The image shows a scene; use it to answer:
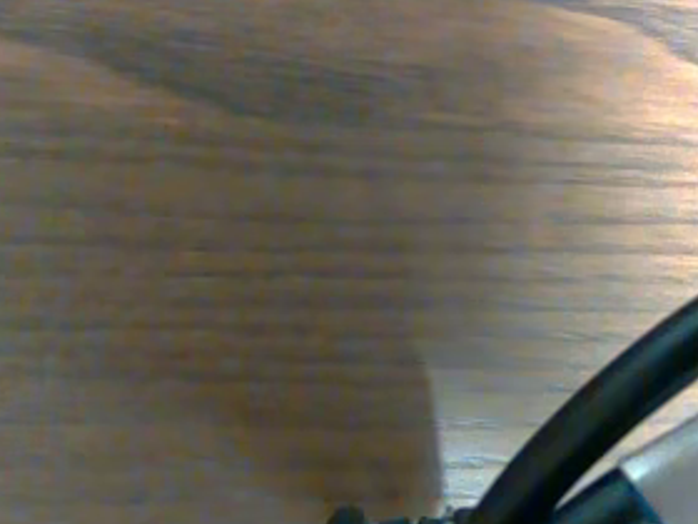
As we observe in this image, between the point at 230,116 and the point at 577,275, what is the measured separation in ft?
0.159

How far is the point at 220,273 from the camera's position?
0.097 m

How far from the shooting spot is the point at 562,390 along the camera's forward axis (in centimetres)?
10.6

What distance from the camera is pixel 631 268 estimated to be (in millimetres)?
106

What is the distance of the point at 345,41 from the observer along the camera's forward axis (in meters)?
0.097

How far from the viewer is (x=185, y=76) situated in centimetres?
9.4

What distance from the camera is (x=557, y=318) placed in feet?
0.345

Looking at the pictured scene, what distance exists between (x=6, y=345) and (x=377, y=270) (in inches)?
1.70

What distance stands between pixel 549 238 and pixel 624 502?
45mm

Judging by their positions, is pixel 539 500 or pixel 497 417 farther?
pixel 497 417

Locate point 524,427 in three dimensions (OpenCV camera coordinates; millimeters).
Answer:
(23, 22, 106)

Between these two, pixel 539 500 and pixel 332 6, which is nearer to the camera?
pixel 539 500

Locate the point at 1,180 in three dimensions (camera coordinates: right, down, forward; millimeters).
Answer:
(-38, -9, 92)

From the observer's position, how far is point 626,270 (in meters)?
0.106

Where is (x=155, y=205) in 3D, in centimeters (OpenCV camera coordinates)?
(-2.2, -0.6, 9.5)

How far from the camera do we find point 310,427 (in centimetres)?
10.1

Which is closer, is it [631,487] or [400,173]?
[631,487]

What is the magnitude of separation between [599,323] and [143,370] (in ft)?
0.192

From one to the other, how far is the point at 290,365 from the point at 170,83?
36mm

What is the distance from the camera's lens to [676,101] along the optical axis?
10.5 centimetres
